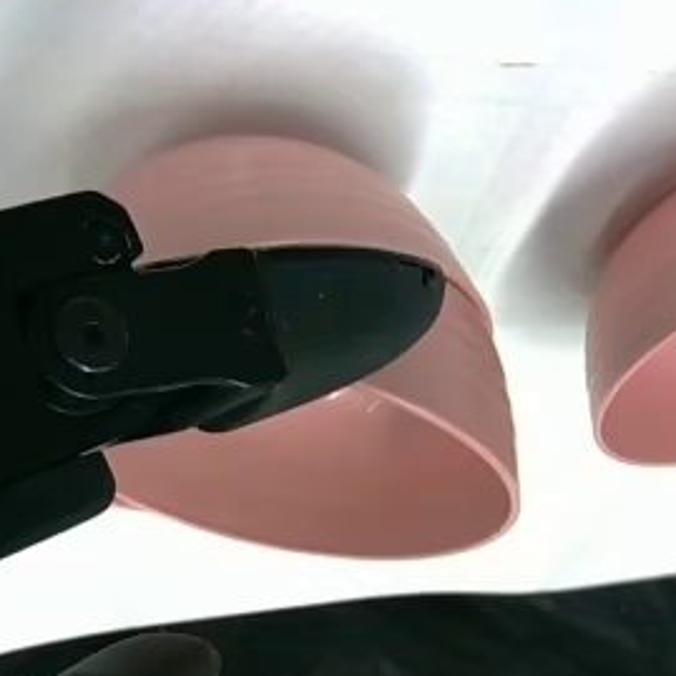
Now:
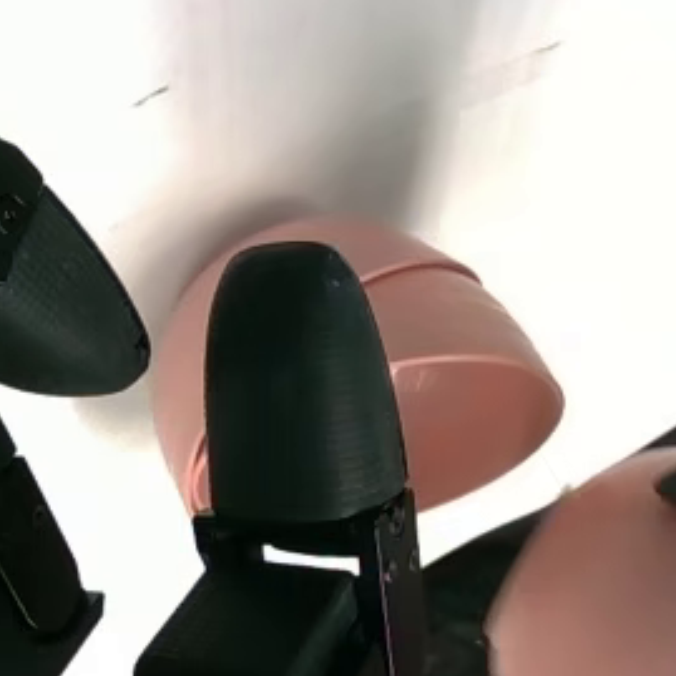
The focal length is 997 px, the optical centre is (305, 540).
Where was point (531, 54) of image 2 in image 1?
out of view
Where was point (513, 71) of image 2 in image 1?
[658, 100]
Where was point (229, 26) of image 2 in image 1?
out of view
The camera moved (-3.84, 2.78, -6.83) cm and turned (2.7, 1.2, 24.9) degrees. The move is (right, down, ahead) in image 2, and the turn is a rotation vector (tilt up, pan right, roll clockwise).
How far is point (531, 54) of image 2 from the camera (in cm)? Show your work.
Match in image 1: out of view, so can't triangulate
Depth by eye ≈ 34.0 cm
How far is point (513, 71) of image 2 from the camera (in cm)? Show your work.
Match in image 1: (658, 100)
Lens distortion: small
Corrected for the turn = (658, 100) rotated by (-2.7, -1.2, -24.9) degrees = (426, 56)
Disparity in x = 426 − 513 = -87 px
Pixels from centre = 426 − 305 = 121 px
Depth = (focal length × move right − pixels from centre × move ahead) ÷ disparity = (997 × (-3.84) − 121 × (-6.83)) ÷ (-87) = (-3828.48 − (-826.43)) ÷ (-87) = -3002.05 ÷ (-87) = 34.5 cm
